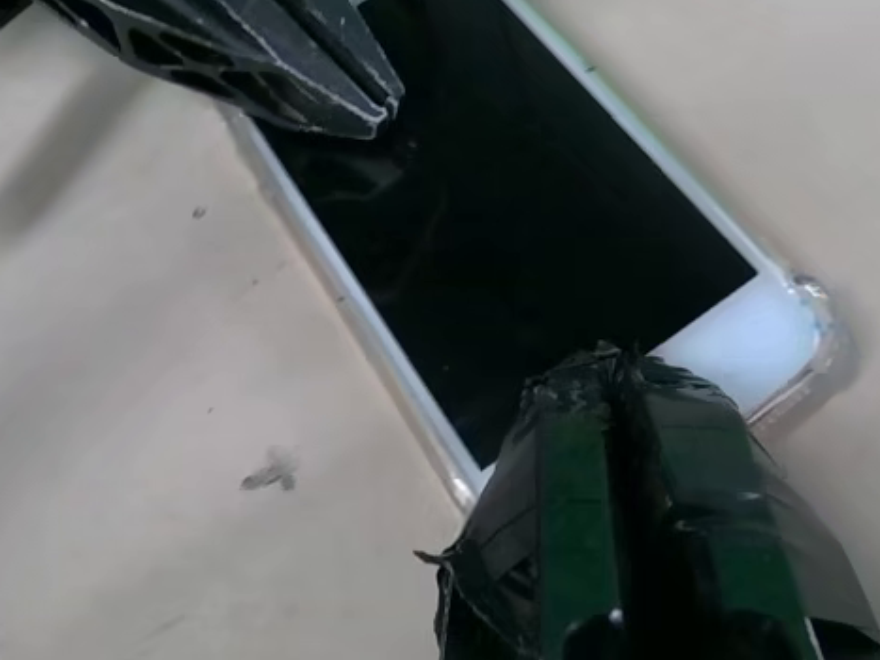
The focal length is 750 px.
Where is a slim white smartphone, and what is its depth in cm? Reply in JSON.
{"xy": [517, 225], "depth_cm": 10.4}
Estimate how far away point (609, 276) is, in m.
0.100
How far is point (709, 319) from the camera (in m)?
0.095
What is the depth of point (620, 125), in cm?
10.8
